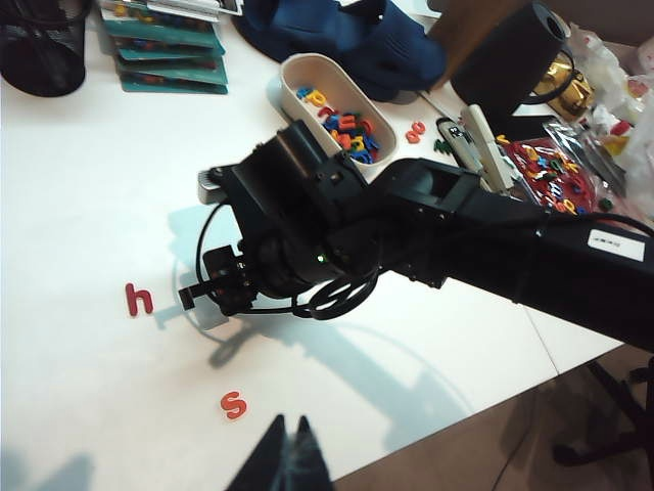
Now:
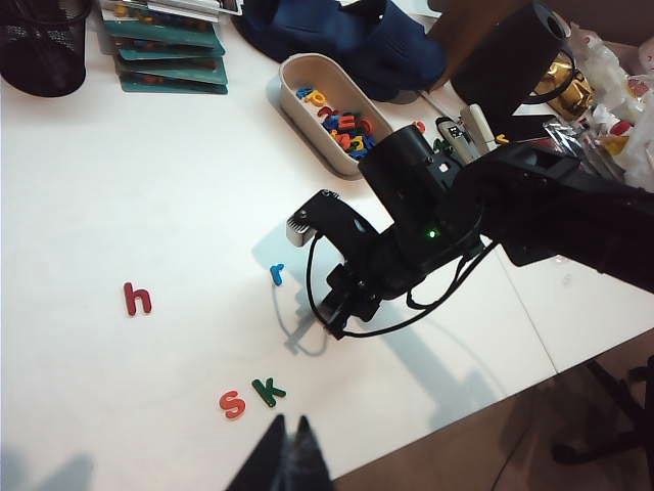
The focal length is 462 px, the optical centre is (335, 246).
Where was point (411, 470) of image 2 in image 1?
[411, 471]
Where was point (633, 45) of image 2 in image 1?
[632, 45]
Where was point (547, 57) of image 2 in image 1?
[546, 58]
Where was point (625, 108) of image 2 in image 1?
[625, 109]
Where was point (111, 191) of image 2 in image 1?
[112, 191]
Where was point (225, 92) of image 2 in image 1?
[225, 92]
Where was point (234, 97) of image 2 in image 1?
[234, 97]
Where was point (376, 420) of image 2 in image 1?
[377, 421]
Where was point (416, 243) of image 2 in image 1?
moved
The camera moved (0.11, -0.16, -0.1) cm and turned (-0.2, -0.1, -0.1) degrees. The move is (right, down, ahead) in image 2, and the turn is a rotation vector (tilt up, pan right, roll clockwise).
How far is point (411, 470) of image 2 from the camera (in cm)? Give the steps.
Match in image 1: (411, 471)
Lens distortion: small
Without the rotation = (411, 471) rotated by (0.2, 0.1, 0.1) degrees = (411, 469)
Shift in y = 469 − 470 = -1 px, too small to triangulate
Estimated depth ≈ 122.4 cm
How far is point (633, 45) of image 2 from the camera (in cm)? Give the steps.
Match in image 1: (632, 45)
Lens distortion: small
Without the rotation = (632, 45) rotated by (0.2, 0.1, 0.1) degrees = (634, 43)
Shift in y = 43 − 45 = -2 px, too small to triangulate
Estimated depth ≈ 124.7 cm
